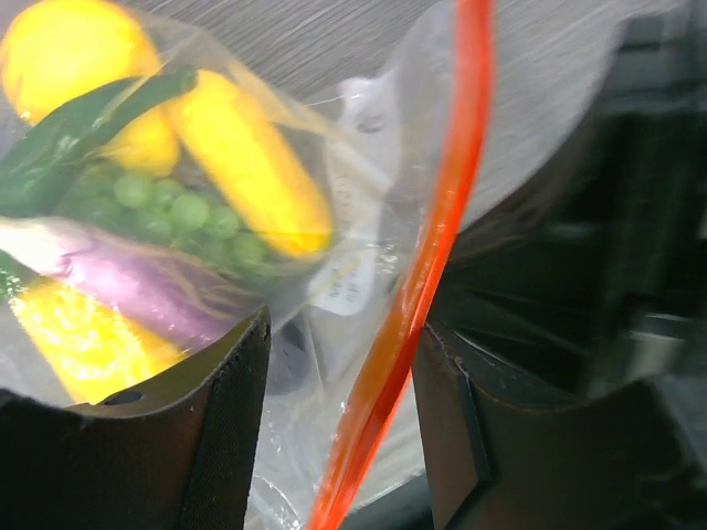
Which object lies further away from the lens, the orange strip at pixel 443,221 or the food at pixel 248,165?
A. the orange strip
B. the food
B
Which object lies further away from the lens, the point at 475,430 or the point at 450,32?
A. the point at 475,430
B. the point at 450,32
B
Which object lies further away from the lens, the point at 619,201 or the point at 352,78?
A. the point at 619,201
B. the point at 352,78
B
